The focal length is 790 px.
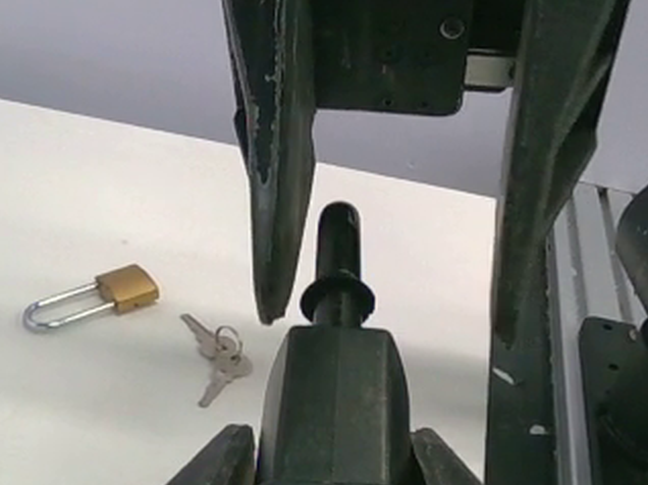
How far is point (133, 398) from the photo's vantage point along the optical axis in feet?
1.298

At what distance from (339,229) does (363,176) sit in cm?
48.2

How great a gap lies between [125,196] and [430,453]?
0.473 m

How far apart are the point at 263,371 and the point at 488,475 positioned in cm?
13.1

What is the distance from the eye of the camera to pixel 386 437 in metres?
0.106

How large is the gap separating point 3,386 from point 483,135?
0.442 meters

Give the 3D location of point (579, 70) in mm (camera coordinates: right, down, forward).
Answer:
(49, -33, 155)

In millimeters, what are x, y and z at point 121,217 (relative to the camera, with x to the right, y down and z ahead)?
(-136, -16, 541)

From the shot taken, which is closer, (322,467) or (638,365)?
(322,467)

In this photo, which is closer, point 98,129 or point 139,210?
point 139,210

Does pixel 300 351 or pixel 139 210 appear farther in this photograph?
pixel 139 210

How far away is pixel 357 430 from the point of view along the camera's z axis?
0.107m

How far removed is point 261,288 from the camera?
163 millimetres

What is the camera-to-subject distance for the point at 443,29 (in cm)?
20.2

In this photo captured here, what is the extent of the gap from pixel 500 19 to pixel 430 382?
26.5cm

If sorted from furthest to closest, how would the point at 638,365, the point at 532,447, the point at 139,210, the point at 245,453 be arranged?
the point at 139,210
the point at 532,447
the point at 638,365
the point at 245,453

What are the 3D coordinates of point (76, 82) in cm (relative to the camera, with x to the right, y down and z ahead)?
(-21.7, -13.8, 72.1)

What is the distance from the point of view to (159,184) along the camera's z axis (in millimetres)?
586

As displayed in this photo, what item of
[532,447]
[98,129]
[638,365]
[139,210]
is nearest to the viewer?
[638,365]

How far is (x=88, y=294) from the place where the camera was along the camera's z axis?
46.3 centimetres

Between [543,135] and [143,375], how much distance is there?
304mm

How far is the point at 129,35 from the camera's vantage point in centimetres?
69.3

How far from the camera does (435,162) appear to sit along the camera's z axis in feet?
2.292
